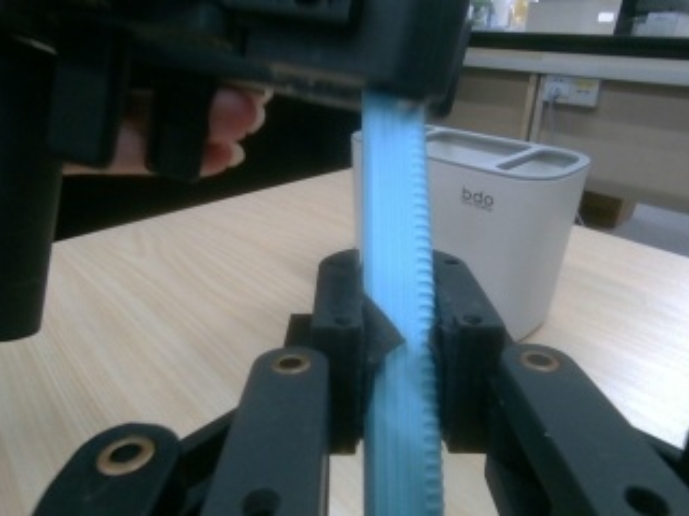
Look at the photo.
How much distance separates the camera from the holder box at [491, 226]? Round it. 0.26 m
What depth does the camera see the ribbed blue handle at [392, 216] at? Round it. 0.09 m
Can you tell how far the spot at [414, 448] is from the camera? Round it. 0.08 m
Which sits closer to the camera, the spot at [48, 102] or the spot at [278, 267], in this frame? the spot at [48, 102]
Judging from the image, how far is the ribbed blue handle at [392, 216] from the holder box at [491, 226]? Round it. 0.19 m
